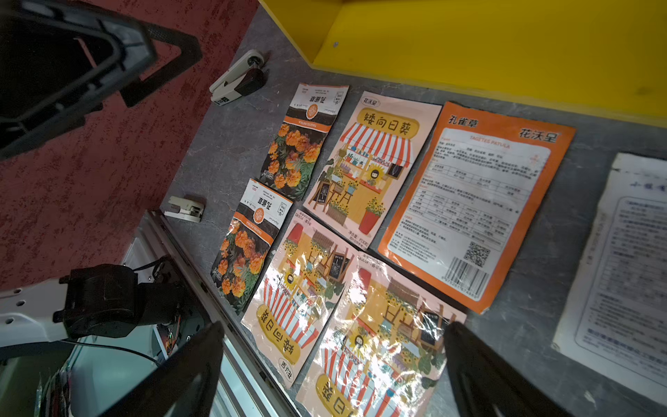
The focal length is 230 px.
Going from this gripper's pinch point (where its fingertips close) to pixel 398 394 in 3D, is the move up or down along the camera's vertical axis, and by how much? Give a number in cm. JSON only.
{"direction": "down", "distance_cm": 11.5}

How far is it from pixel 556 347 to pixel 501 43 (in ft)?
0.857

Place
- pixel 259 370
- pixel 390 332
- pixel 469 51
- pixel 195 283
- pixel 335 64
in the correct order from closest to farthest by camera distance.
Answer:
1. pixel 390 332
2. pixel 469 51
3. pixel 259 370
4. pixel 335 64
5. pixel 195 283

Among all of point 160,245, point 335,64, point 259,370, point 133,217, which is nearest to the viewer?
point 259,370

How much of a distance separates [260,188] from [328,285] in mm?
195

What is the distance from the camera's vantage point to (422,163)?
0.258m

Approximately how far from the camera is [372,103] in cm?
31.4

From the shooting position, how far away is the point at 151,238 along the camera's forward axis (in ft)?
1.844

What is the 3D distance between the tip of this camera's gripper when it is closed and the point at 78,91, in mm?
150

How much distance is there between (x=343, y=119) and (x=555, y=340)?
0.306 meters

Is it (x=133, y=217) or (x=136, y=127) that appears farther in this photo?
(x=133, y=217)

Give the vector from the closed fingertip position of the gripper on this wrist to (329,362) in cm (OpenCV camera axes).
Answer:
(0.1, 11.3, 16.4)

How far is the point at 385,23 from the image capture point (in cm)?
32.9

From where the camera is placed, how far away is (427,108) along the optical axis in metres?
0.266

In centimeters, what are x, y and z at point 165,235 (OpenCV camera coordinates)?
(-37.5, 6.7, 53.5)

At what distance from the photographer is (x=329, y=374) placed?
0.256 meters

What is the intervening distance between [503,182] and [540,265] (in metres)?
0.070

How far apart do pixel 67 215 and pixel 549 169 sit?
826mm

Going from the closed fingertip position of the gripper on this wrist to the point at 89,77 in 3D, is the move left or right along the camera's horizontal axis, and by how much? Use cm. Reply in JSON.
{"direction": "left", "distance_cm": 10.8}

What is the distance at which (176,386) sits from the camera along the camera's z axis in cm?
7.0

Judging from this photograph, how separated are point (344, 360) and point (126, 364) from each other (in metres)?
0.495

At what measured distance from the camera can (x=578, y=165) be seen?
0.192 meters

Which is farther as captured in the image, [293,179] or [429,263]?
[293,179]

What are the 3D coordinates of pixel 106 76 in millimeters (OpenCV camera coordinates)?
(-101, -54, 106)

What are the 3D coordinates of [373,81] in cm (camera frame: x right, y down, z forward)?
(6.3, -16.1, 32.9)

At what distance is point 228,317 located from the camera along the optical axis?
0.367 meters
